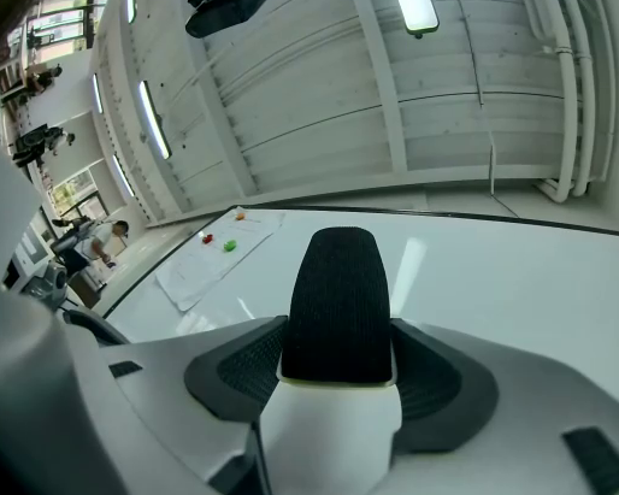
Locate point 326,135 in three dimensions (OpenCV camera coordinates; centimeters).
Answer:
(13.0, -98.0, 141.7)

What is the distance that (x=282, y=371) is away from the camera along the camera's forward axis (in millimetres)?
95

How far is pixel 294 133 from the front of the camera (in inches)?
60.38

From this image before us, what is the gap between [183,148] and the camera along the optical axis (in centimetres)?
238.0

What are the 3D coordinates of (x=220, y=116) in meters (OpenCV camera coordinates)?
(-1.039, -1.411, 1.670)

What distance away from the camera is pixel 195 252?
16.35 inches

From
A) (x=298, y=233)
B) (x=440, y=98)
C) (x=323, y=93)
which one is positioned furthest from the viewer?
(x=323, y=93)

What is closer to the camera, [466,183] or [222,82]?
[466,183]

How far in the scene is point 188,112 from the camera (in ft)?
6.188

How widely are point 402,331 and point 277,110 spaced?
1.942m

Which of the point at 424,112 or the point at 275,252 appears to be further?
the point at 424,112

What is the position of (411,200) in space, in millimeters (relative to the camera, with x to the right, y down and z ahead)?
(756, -344, 1195)

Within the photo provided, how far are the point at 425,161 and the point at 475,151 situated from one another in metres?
0.409

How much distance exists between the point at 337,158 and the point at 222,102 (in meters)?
1.505

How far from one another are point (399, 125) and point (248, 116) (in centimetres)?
152.7

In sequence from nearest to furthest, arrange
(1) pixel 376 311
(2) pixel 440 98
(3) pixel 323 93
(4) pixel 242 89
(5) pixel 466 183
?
(1) pixel 376 311 → (2) pixel 440 98 → (5) pixel 466 183 → (3) pixel 323 93 → (4) pixel 242 89

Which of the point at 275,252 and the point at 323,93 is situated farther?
the point at 323,93

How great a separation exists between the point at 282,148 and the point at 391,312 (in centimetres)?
189.2

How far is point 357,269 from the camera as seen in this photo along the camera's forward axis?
109 millimetres

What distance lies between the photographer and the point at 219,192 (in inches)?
101.97

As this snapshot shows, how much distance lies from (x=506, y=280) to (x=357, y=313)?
0.250m

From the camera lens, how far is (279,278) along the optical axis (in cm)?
28.4

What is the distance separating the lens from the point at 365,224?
0.348m
